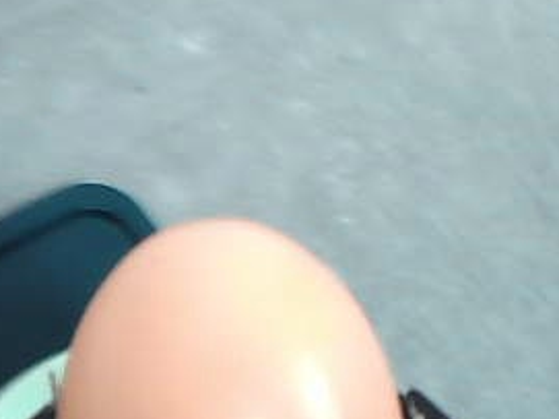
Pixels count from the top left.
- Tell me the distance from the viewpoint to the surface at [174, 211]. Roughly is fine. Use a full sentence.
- From the lens, the surface at [174, 211] is about 0.40 metres away.
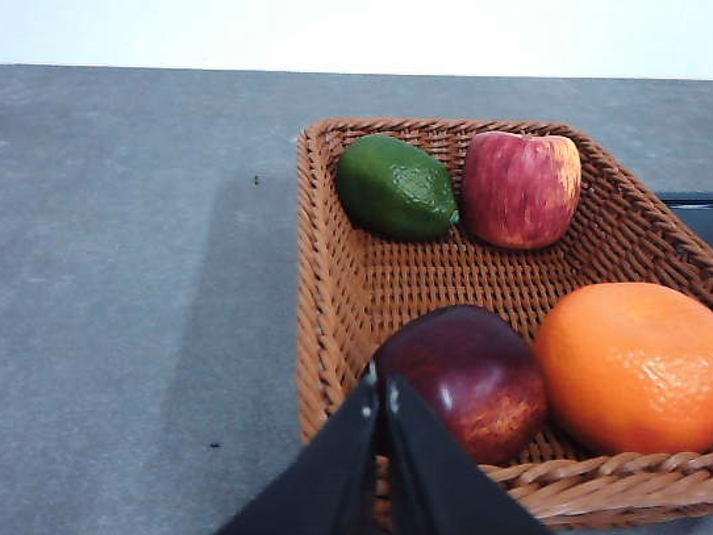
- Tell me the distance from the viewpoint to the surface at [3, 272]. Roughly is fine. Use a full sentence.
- From the lens, the surface at [3, 272] is about 0.35 metres away.
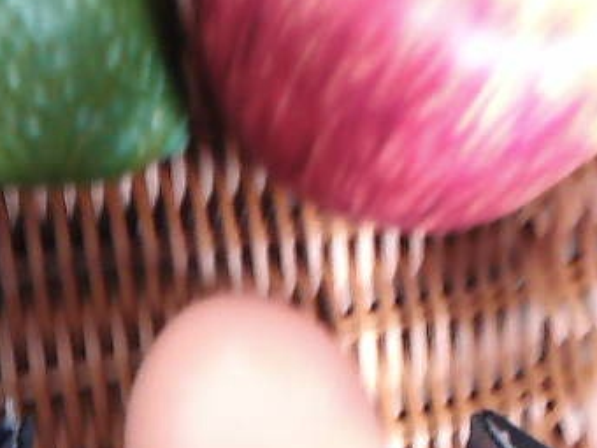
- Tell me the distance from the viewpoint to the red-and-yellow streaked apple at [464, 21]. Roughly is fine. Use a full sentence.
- From the lens, the red-and-yellow streaked apple at [464, 21] is about 0.09 metres away.
